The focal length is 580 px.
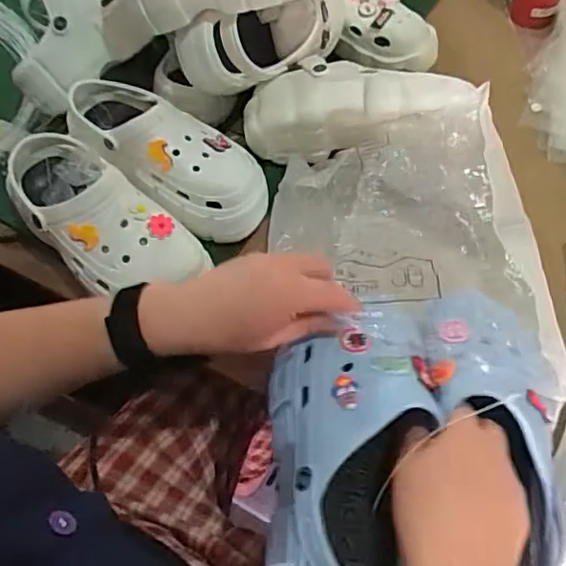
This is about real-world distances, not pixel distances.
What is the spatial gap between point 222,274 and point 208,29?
31.2 cm

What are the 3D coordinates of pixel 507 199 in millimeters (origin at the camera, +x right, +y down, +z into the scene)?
(227, -85, 585)

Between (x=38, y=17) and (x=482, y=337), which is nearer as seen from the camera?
(x=482, y=337)

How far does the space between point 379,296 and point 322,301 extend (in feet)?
0.26

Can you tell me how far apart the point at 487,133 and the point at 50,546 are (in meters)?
0.53

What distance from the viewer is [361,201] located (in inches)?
23.05

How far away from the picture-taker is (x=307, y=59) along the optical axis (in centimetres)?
65.4

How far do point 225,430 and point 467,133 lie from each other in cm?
43.0

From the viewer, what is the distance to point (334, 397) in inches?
16.26

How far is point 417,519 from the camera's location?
1.166 ft

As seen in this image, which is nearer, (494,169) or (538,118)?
(494,169)

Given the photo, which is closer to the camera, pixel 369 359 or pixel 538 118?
pixel 369 359

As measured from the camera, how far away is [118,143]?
1.987ft

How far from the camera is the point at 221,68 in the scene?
0.63 meters

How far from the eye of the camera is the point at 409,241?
1.828ft

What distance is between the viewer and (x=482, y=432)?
1.271ft

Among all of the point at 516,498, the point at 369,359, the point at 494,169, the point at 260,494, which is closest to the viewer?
the point at 516,498

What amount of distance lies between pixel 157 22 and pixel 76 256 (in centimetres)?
25.4

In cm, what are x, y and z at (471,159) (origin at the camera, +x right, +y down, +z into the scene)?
(19.0, -12.5, 58.3)

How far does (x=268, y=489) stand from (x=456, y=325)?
0.75 meters

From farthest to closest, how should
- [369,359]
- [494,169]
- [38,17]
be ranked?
1. [38,17]
2. [494,169]
3. [369,359]

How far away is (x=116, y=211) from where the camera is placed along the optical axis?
1.793 ft

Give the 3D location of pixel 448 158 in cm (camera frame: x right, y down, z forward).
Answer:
(16.9, -12.7, 59.1)
